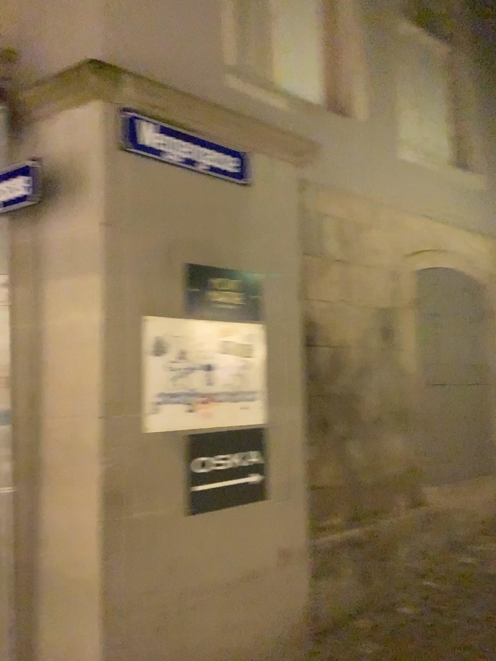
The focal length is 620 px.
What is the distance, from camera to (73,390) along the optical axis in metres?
3.00

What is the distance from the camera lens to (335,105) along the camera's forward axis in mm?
4628

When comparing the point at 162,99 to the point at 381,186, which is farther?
the point at 381,186

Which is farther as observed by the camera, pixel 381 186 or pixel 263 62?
pixel 381 186

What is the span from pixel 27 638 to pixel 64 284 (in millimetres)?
1854

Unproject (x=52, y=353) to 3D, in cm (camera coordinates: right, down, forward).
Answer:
(-98, 12, 311)

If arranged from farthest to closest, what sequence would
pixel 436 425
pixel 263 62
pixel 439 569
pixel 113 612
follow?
pixel 436 425, pixel 439 569, pixel 263 62, pixel 113 612

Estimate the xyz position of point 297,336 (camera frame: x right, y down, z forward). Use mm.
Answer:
(298, 33, 3679)

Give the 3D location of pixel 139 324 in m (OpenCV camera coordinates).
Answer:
(-0.52, -0.03, 2.95)

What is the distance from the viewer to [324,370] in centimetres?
390

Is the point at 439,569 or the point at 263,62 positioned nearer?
the point at 263,62

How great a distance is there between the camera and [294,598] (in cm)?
348

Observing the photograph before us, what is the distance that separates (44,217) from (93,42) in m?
1.01

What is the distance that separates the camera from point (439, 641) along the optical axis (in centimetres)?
352

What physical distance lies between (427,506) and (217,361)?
2286 mm

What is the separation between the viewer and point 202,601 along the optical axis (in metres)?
3.05

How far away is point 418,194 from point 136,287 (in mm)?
2798

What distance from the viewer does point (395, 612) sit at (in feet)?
12.6

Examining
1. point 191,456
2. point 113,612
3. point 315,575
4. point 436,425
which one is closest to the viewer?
point 113,612

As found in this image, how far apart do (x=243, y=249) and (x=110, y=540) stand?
166 cm

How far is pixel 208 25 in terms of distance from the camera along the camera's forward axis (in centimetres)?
349

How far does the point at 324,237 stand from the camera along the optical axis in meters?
4.02

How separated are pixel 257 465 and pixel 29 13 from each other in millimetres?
2911
